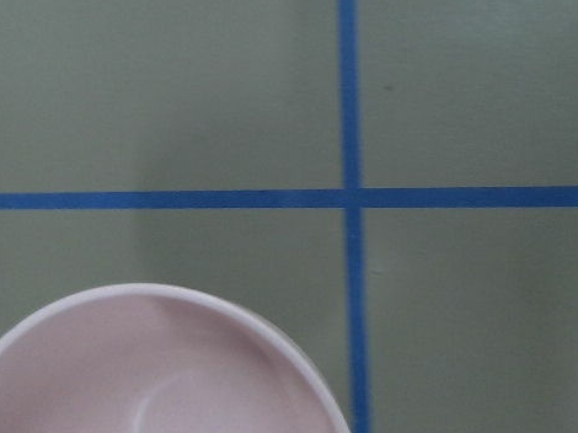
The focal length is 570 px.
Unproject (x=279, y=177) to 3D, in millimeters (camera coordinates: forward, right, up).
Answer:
(311, -5, 21)

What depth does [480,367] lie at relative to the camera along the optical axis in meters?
0.288

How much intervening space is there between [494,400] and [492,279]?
0.201ft

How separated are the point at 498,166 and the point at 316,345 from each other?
0.134 meters

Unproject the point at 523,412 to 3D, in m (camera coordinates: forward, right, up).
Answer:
(0.284, 0.117, -0.098)

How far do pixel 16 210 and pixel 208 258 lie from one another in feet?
0.432

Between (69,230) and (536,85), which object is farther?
(69,230)

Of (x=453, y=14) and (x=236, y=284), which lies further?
(x=236, y=284)

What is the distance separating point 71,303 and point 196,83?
181 millimetres

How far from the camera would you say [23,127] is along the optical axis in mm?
355

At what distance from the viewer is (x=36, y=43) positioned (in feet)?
1.146

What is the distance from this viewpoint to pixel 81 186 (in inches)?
13.50

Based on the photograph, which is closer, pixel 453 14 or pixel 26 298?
pixel 453 14

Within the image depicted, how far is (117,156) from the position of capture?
337 millimetres

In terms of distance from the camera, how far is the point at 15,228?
1.185 ft

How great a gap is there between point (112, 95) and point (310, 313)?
172mm

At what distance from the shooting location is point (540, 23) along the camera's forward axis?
0.900 feet

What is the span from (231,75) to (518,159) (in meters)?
0.161

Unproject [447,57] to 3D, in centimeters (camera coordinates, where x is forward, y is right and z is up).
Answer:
(28.8, 8.2, 8.2)

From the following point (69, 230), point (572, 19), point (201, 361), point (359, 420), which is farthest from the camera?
point (69, 230)

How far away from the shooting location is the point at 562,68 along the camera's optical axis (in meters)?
0.272

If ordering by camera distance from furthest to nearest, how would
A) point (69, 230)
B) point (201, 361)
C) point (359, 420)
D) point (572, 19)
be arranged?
1. point (69, 230)
2. point (359, 420)
3. point (572, 19)
4. point (201, 361)

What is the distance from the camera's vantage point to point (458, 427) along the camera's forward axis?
292 mm
